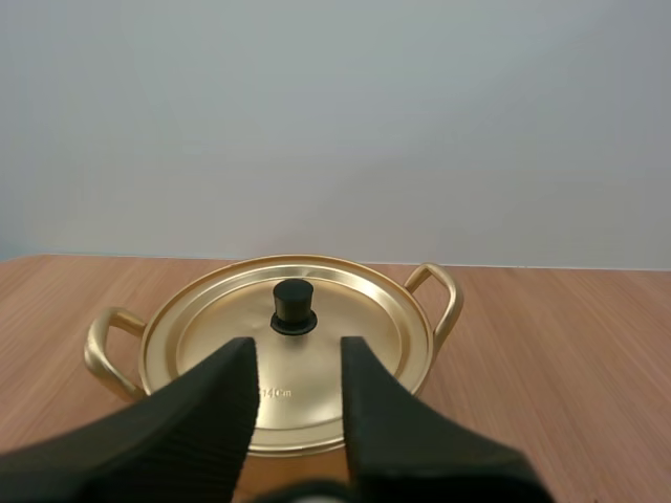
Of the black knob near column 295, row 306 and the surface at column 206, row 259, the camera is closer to the black knob near column 295, row 306.
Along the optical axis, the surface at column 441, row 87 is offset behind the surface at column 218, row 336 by 5.1 in.
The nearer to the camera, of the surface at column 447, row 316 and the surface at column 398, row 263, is the surface at column 447, row 316.
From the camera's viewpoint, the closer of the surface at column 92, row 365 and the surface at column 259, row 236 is the surface at column 92, row 365.
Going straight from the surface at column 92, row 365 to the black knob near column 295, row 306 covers 3.9 in.
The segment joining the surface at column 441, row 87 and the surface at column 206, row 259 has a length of 11.7 in.
